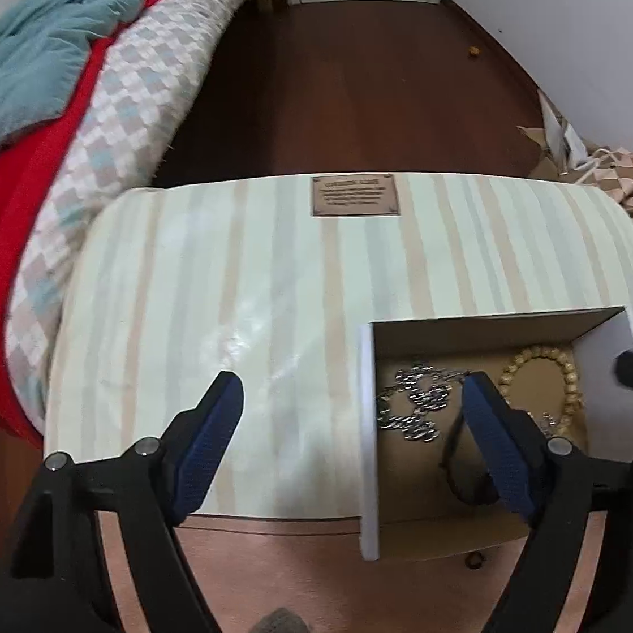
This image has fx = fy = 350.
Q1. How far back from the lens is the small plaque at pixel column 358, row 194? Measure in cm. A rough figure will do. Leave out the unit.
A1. 30

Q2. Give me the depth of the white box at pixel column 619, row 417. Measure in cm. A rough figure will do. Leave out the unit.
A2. 17

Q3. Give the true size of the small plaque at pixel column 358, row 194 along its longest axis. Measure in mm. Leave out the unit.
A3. 75

